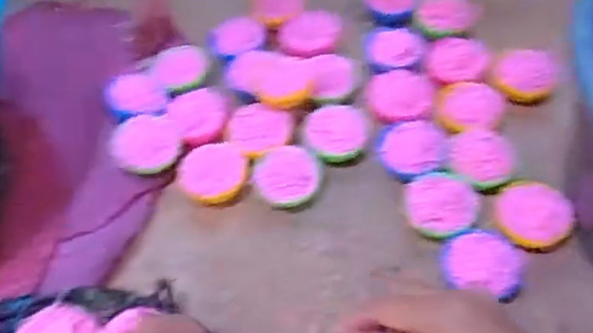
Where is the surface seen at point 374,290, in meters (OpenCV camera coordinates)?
(0.063, 0.101, 0.490)

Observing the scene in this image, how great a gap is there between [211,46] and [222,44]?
1.3cm

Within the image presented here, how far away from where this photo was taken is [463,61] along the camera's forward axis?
60.0cm

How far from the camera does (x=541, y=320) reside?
467mm

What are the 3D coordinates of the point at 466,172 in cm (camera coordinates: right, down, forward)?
(14.9, 0.5, 52.5)

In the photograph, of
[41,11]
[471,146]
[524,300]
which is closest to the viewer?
[524,300]

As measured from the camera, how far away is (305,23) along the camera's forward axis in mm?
649

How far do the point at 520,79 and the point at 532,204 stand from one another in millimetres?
148

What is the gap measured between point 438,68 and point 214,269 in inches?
11.68

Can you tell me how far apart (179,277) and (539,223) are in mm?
303

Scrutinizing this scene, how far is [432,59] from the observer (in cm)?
60.8

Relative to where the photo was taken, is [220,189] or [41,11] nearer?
[220,189]

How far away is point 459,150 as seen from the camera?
1.758 ft

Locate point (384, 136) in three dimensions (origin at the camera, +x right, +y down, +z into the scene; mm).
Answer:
(81, -28, 549)

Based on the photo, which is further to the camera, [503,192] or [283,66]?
[283,66]

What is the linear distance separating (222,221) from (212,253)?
31 mm

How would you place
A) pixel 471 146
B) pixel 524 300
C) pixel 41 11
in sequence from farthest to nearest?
pixel 41 11
pixel 471 146
pixel 524 300

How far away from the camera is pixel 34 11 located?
0.700 meters

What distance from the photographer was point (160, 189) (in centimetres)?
55.6

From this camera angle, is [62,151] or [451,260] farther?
[62,151]

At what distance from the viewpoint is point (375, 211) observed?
0.522 m

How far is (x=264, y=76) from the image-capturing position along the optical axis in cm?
58.4

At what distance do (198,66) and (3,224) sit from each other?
0.243 m
